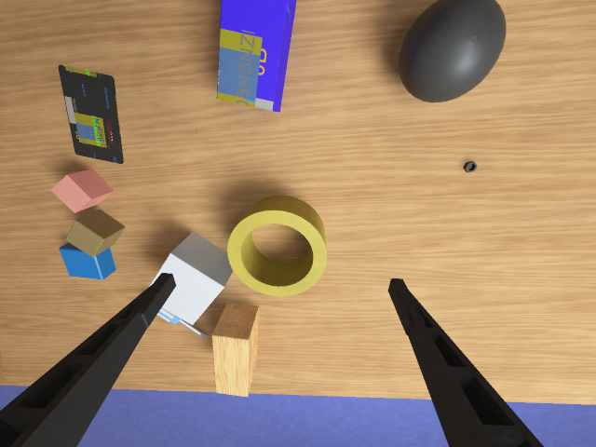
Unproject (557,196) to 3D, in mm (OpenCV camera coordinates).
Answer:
(271, -29, 246)

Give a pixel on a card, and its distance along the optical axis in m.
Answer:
(92, 114), 0.243 m

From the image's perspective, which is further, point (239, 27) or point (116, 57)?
point (116, 57)

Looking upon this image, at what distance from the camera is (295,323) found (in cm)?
34.5

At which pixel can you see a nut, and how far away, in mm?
(472, 169), 238 mm

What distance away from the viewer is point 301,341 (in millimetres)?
359

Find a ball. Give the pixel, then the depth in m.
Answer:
(452,48), 0.151 m

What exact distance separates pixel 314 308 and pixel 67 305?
379 millimetres

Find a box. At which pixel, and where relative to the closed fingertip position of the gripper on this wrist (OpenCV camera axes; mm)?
(254,51), offset (-24, -156, 58)

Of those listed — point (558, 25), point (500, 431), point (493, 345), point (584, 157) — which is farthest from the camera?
point (493, 345)

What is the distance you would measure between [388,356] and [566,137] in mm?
336

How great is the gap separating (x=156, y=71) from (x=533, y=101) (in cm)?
34.9

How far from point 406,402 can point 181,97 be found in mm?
2387

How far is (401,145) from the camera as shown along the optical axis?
236 mm

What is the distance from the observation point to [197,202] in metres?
0.277

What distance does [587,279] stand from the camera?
0.284 metres

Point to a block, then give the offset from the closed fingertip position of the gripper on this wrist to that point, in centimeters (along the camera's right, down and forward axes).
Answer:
[236,348], offset (-6.8, 12.6, 17.5)

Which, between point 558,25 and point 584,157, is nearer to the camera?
point 558,25

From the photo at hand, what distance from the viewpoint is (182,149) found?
0.829 ft

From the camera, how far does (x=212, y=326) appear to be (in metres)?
0.359

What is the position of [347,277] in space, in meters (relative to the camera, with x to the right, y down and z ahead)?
(0.065, 0.071, 0.306)

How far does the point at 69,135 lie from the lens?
0.255m

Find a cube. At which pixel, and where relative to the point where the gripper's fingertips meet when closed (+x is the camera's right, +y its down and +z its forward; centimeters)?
(82, 190), offset (-21.7, -6.4, 13.0)
